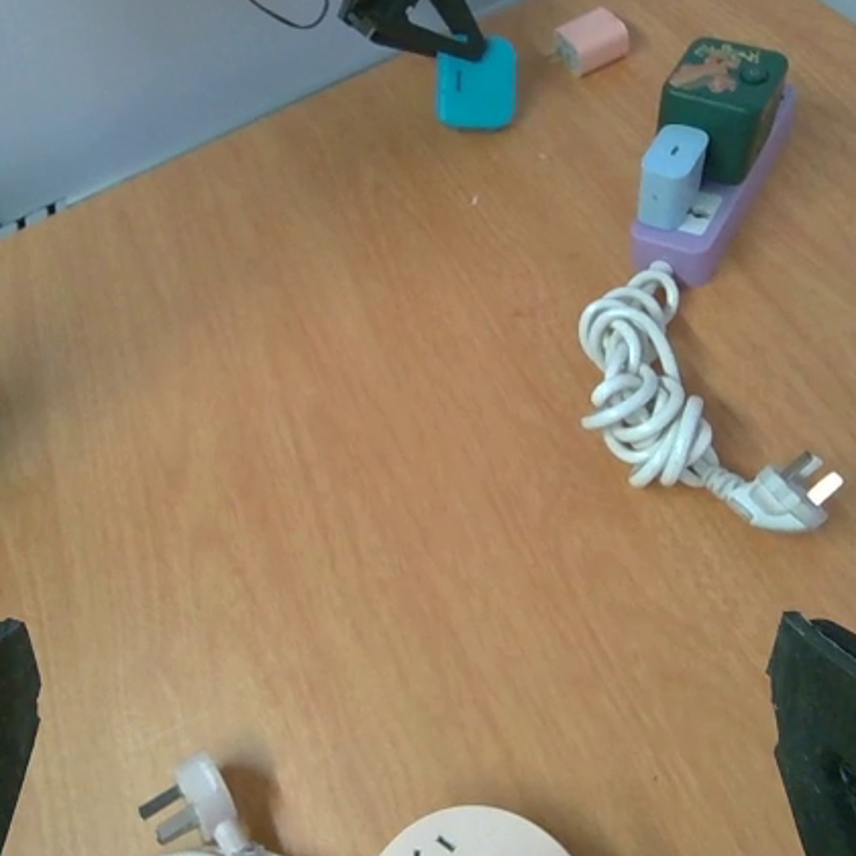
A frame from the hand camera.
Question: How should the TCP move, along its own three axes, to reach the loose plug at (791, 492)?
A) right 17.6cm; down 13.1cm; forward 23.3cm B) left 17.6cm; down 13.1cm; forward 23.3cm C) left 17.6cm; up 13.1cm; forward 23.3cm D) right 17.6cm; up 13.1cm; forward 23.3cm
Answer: A)

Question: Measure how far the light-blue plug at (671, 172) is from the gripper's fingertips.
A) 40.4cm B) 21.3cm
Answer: A)

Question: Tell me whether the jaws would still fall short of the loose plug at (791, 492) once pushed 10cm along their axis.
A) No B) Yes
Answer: B)

